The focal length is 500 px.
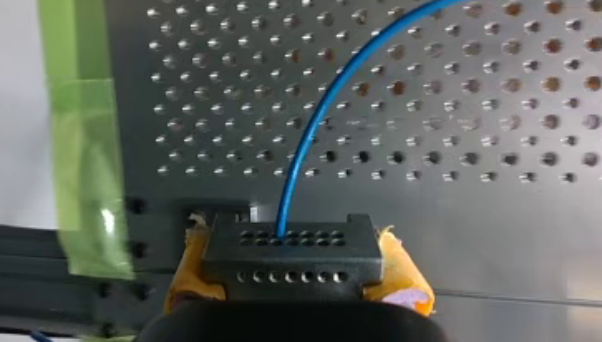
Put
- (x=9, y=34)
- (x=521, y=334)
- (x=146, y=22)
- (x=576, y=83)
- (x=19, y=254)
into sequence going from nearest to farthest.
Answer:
(x=576, y=83) → (x=521, y=334) → (x=146, y=22) → (x=9, y=34) → (x=19, y=254)

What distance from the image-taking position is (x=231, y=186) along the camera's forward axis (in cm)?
31.8

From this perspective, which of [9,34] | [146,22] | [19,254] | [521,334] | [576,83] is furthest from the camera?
[19,254]

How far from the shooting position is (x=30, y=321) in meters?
0.369

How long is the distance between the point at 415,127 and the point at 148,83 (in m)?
0.170

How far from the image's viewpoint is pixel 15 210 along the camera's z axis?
346 millimetres

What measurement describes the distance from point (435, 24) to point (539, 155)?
0.091 meters

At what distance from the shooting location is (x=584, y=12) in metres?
0.265

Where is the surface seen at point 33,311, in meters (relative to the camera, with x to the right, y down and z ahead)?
(-0.201, 0.105, 0.368)

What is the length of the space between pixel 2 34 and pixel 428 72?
0.285m

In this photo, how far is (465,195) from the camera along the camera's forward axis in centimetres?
28.8

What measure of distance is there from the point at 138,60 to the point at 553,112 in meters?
0.247

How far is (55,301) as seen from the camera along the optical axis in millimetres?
363

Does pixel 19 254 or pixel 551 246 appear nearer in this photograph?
pixel 551 246

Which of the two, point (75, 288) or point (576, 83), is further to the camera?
point (75, 288)

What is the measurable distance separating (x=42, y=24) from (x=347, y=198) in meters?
0.234

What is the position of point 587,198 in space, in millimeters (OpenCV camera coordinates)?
(154, 15, 275)

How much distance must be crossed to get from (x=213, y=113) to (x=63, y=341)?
0.205 meters

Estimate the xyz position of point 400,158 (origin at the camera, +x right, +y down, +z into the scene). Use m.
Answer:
(0.058, -0.007, 0.295)

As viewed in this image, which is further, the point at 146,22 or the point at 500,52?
the point at 146,22

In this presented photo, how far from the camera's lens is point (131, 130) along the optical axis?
0.328 meters

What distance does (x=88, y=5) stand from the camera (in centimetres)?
32.4

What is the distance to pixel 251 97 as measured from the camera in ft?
1.010
